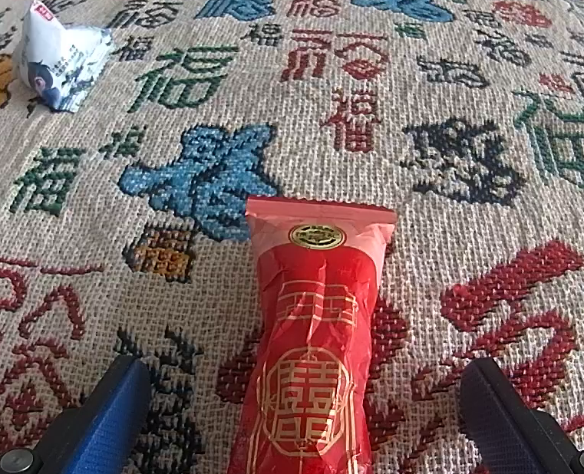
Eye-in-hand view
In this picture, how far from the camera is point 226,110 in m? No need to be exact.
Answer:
approximately 0.19 m
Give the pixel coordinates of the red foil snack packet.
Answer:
311,437
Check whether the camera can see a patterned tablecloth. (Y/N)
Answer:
Y
